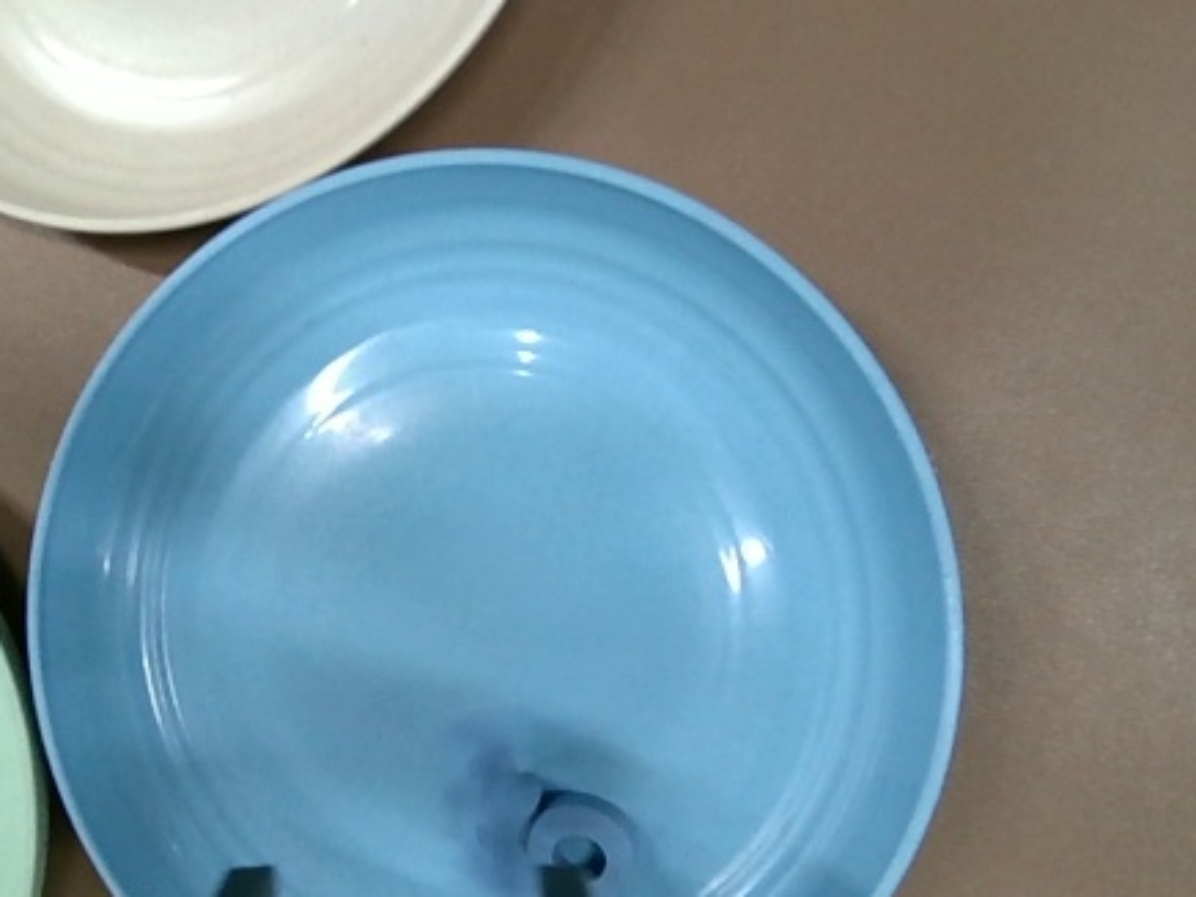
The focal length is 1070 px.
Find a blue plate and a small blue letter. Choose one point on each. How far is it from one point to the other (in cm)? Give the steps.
Blue plate: at (744, 418), depth: about 22.0 cm
Small blue letter: at (574, 835), depth: about 22.8 cm
Offset in the image plane: about 9.5 cm
Depth offset = 22.8 - 22.0 = 0.8 cm
Distance = sqrt(offset in the image plane^2 + depth offset^2) = sqrt(9.5^2 + 0.8^2) = 9.5 cm
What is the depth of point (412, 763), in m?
0.24
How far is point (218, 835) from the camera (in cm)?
24.5
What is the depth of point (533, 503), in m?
0.23
